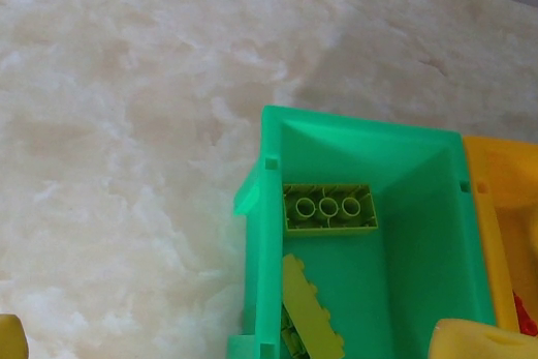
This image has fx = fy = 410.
If the yellow-green lego at (315, 346) slid a bit rightward in the camera's view, would the room between it and the gripper become smaller or larger?

larger

For a person standing where the camera is and facing the same way, which hand, right or left, is farther from the orange container at (516, 176)?

left

If the orange container at (516, 176) were pushed to the right in the image, would it end up nearer the photo's centre?

no

